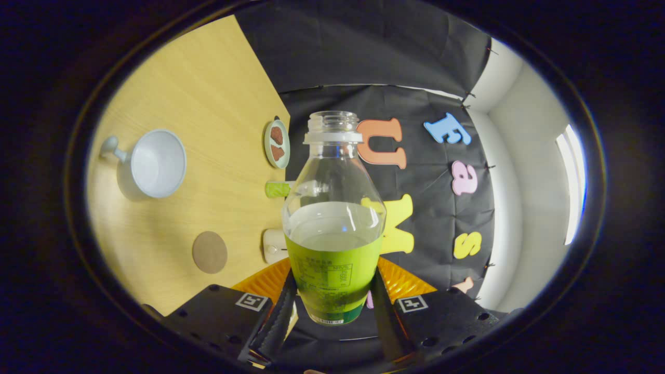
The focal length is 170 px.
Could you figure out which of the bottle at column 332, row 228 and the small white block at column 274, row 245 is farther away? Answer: The small white block, I'd say.
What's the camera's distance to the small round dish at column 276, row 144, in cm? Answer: Close to 63 centimeters.
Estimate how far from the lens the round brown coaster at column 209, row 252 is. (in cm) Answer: 25 centimeters or so.
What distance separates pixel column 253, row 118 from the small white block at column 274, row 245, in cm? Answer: roughly 48 centimeters
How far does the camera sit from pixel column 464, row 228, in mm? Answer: Depth: 770 millimeters.
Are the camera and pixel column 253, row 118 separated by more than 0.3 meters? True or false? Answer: true
